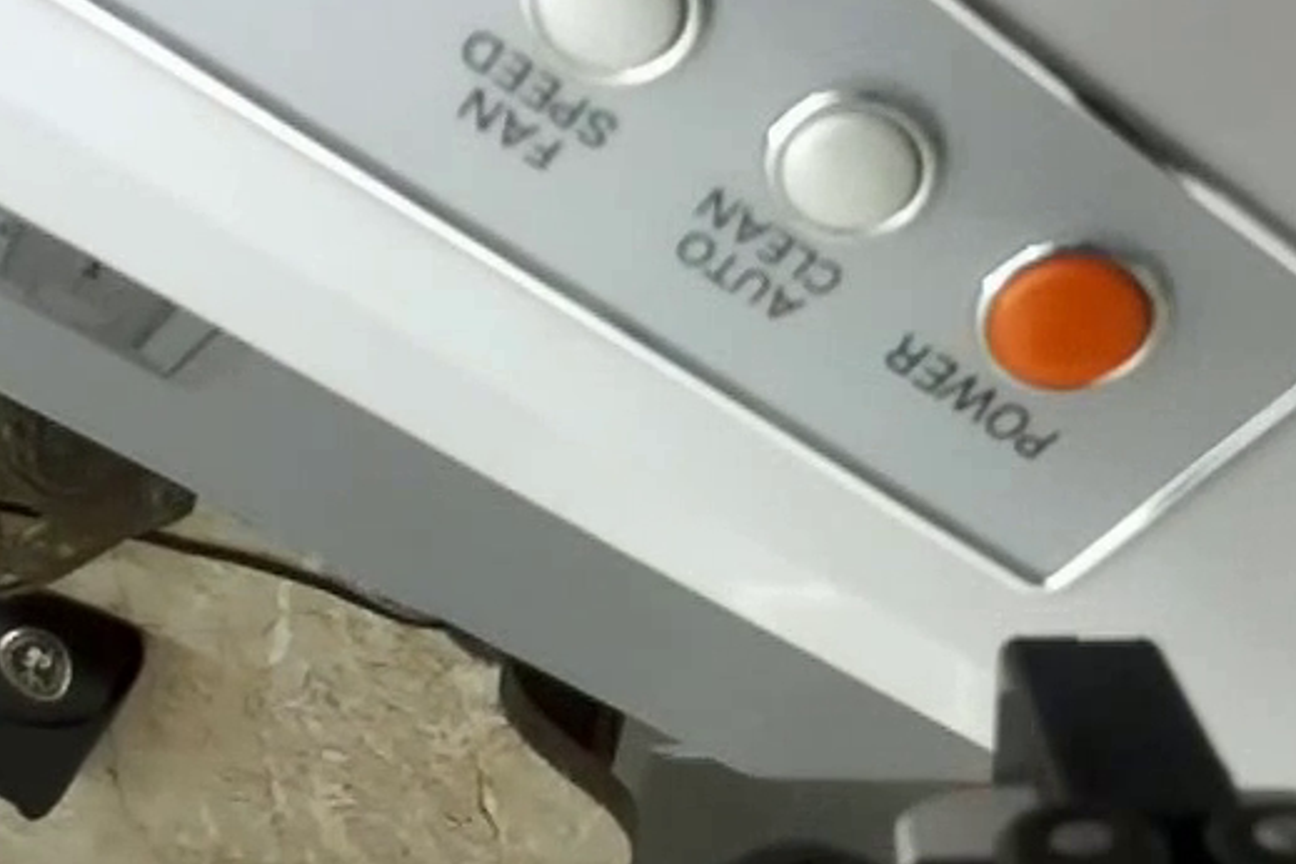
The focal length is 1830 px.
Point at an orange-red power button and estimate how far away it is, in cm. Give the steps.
Pixel: (1067, 305)
Endpoints: (984, 341), (1151, 299)
Apparent size = √((1151 - 984)² + (341 - 299)²) = 172 px
Real size ≈ 1.6 cm
Depth = focal length × real size / apparent size = 1830 × 1.6 / 172 = 17.0 cm
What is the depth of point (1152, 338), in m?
0.18
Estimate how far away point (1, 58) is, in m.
0.17
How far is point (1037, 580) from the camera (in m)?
0.20
